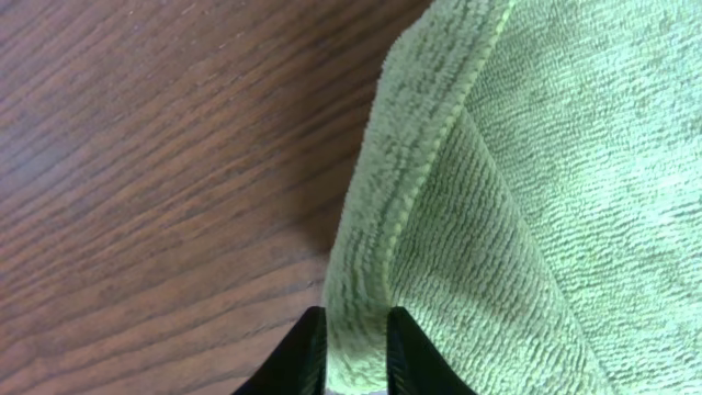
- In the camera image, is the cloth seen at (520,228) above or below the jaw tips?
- In the camera image, the cloth seen at (520,228) is above the jaw tips.
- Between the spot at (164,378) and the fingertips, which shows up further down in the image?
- In the image, the spot at (164,378) appears further down.
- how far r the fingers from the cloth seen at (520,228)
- From the end effector fingertips to the cloth seen at (520,228) it is 59 millimetres.
